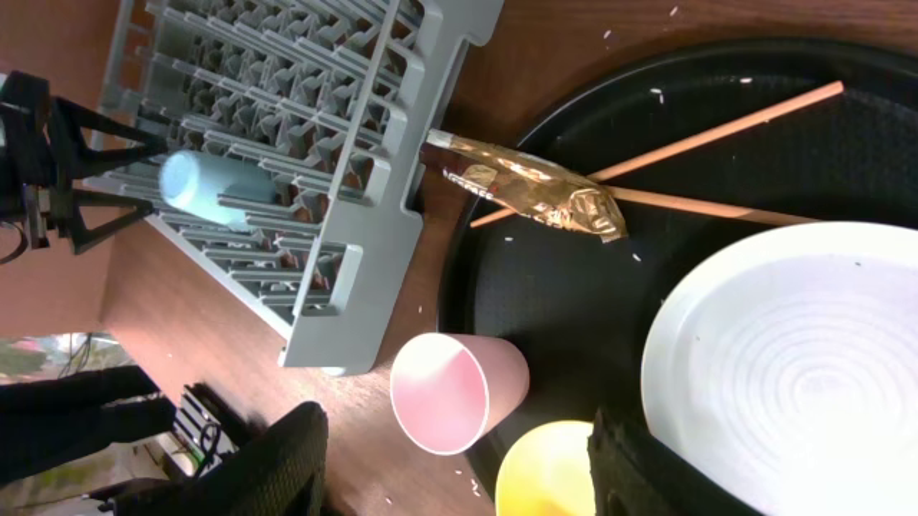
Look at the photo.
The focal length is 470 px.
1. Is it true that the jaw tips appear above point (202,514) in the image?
Yes.
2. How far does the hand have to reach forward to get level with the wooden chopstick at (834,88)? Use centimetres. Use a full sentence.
The along-axis distance from the fingertips to the wooden chopstick at (834,88) works out to 19.8 centimetres.
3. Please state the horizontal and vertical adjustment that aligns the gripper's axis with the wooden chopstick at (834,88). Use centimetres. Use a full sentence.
In the end effector's frame, pointing the fingers straight at the wooden chopstick at (834,88) calls for a shift of 20.6 centimetres to the right and 5.0 centimetres up.
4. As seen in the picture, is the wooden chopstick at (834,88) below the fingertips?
No.
